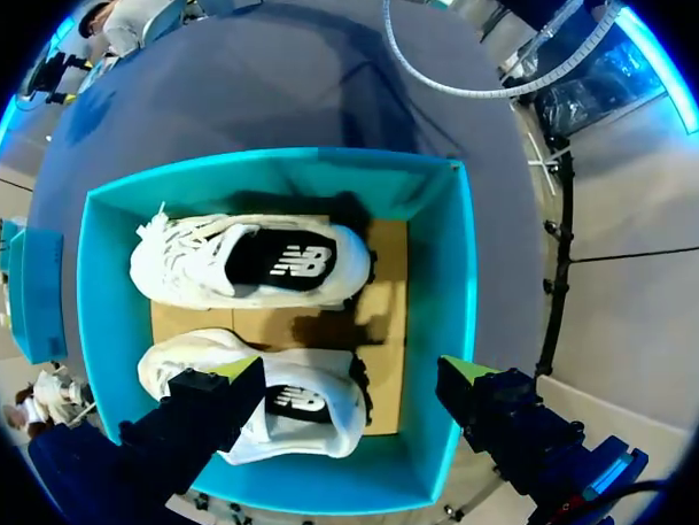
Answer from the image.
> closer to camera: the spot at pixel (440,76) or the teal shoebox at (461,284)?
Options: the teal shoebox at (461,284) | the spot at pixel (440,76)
the teal shoebox at (461,284)
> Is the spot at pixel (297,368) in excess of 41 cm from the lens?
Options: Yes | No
No
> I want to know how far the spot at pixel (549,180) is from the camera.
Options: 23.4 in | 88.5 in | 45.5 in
45.5 in
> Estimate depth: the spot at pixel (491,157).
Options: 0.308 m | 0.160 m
0.308 m
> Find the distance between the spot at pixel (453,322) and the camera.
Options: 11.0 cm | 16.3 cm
16.3 cm
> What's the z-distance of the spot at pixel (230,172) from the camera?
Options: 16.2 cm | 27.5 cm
16.2 cm
